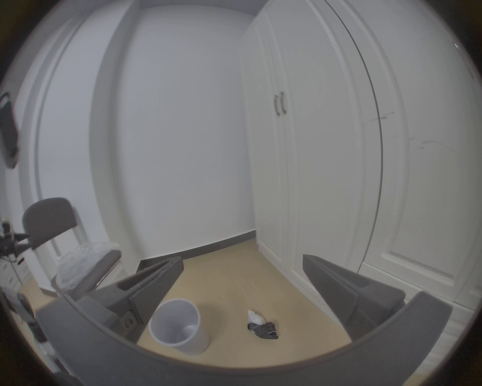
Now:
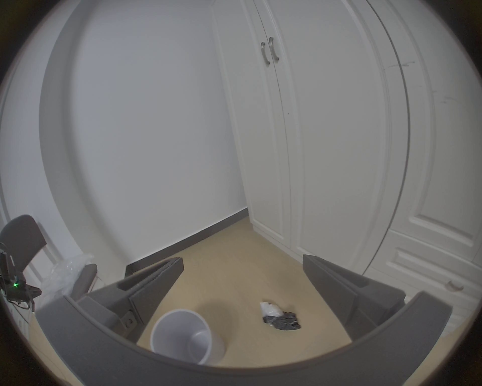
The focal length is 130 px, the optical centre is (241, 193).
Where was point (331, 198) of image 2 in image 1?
[317, 230]
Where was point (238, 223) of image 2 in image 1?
[246, 242]
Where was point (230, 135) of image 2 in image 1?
[248, 164]
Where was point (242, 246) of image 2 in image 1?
[245, 263]
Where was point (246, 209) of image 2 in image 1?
[254, 231]
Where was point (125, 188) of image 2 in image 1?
[155, 196]
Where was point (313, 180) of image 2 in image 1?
[305, 213]
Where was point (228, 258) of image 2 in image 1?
[231, 271]
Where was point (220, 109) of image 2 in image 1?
[241, 142]
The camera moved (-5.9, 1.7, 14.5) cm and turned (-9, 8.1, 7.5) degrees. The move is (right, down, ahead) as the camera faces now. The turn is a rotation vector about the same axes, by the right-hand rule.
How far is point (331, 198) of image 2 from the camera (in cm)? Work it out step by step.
Match in image 1: (317, 230)
Lens distortion: too large to triangulate
Estimated depth: about 40.6 cm
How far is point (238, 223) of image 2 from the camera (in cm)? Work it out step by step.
Match in image 1: (246, 242)
Lens distortion: small
With the camera's turn undone = (246, 242) rotated by (9, -8.1, -7.5) degrees = (233, 220)
Shift in x = 233 - 238 = -5 px, too small to triangulate
Estimated depth: about 120.3 cm
